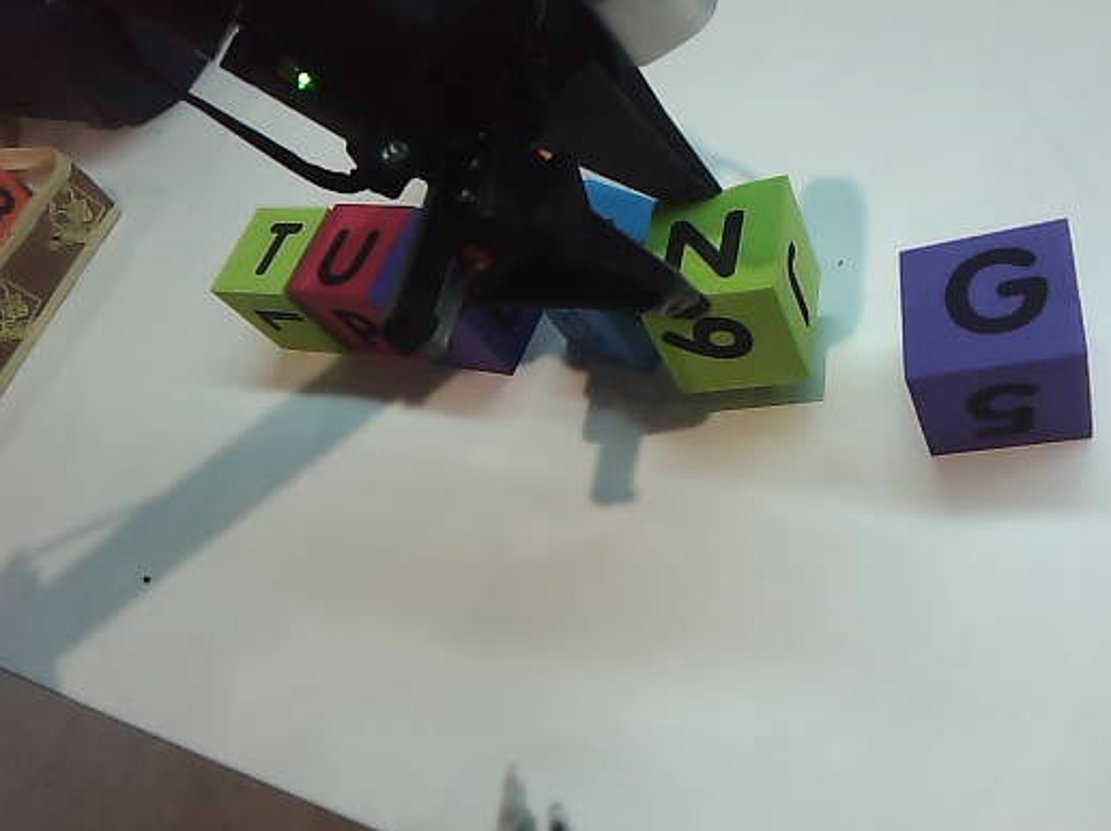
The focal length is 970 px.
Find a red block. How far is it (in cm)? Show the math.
Location: (347, 280)
Opposite edges: (335, 336), (367, 204)
Size in pixels = √((367 - 335)² + (336 - 204)²) = 136 px
Actual size ≈ 6.3 cm
Distance = focal length · actual size / size in pixels = 970 · 6.3 / 136 = 44.9 cm
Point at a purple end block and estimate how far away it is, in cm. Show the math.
Location: (996, 359)
Opposite edges: (978, 238), (1008, 446)
Size in pixels = √((1008 - 978)² + (446 - 238)²) = 210 px
Actual size ≈ 6.8 cm
Distance = focal length · actual size / size in pixels = 970 · 6.8 / 210 = 31.4 cm
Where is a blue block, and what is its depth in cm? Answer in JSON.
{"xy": [604, 333], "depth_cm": 38.7}
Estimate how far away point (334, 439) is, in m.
0.463
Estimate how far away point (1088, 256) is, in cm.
34.7
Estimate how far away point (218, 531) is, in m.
0.465
